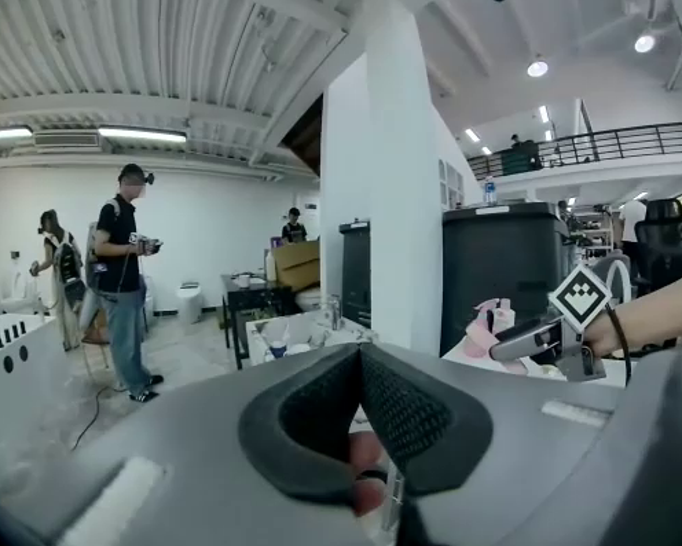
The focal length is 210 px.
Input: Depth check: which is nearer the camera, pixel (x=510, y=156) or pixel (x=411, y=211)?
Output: pixel (x=411, y=211)
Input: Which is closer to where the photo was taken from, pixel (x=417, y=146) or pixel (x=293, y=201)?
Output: pixel (x=417, y=146)
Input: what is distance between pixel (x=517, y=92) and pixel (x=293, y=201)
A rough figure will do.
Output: 7.6 metres
